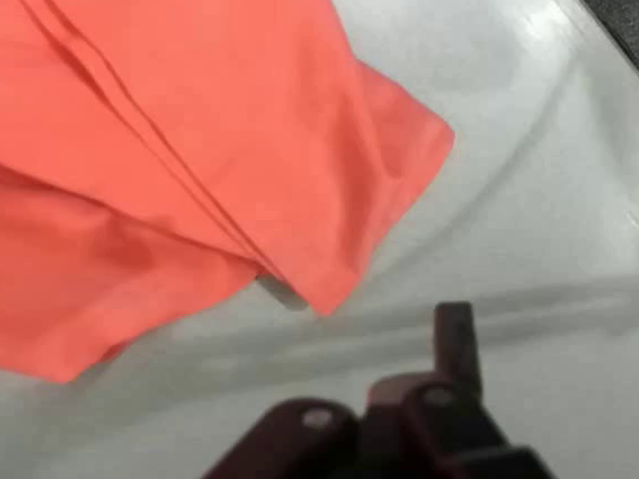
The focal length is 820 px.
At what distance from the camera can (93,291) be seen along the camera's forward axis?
33.4cm

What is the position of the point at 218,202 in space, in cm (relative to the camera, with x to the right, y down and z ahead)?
(-3.7, -1.4, 31.5)

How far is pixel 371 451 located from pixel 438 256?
27.8 centimetres

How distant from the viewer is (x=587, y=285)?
422mm

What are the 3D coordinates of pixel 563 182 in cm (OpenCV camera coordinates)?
(12.1, -2.8, 39.7)

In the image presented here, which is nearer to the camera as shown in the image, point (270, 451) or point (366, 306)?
point (270, 451)

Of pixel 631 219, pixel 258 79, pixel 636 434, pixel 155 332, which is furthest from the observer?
pixel 636 434

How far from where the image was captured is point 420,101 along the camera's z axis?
1.195 feet

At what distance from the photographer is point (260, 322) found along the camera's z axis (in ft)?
1.241

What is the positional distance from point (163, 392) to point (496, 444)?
0.285 metres

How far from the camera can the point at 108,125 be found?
0.298 metres

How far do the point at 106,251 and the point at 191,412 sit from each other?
0.313 feet

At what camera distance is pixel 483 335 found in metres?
0.414

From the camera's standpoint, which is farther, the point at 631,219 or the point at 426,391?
the point at 631,219

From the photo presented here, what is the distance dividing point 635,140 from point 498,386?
0.147 meters

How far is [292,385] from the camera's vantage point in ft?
1.292

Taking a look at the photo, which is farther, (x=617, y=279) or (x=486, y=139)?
(x=617, y=279)

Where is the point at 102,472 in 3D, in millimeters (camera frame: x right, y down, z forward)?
(-96, 105, 382)

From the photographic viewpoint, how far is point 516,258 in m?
0.404

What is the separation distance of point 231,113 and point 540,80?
0.500 ft

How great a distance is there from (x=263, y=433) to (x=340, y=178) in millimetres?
228

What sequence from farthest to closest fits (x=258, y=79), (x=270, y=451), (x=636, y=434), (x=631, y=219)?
(x=636, y=434), (x=631, y=219), (x=258, y=79), (x=270, y=451)

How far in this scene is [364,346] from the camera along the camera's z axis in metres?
0.397
